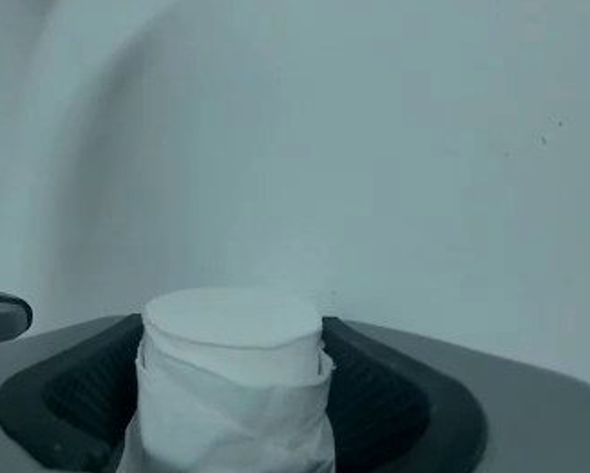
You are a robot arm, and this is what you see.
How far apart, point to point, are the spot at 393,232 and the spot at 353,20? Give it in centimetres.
10.1
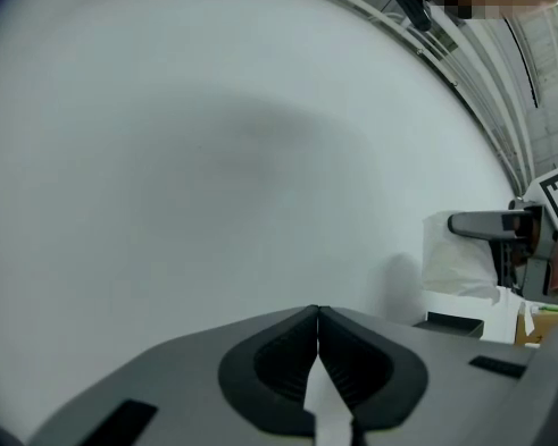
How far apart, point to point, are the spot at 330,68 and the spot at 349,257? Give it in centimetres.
34.0
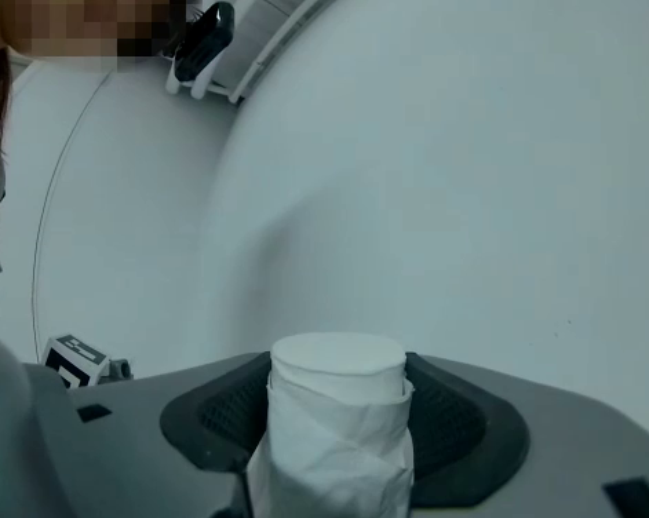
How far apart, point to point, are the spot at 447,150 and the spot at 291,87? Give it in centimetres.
54.1
